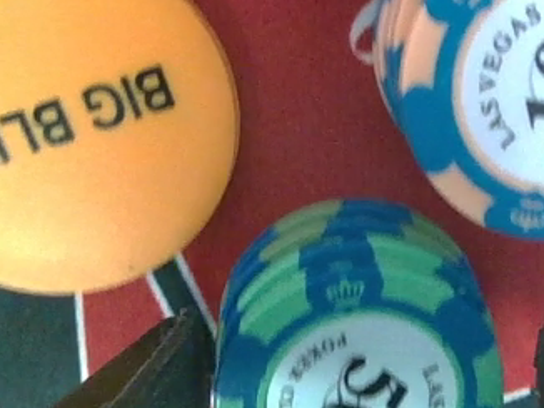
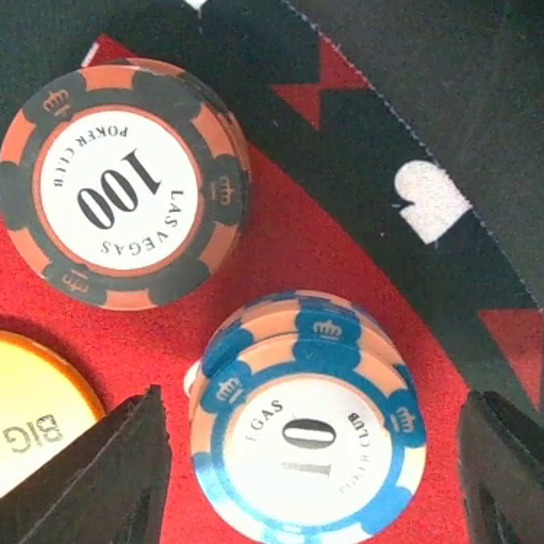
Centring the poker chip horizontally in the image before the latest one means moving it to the left.
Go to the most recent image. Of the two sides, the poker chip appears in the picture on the left.
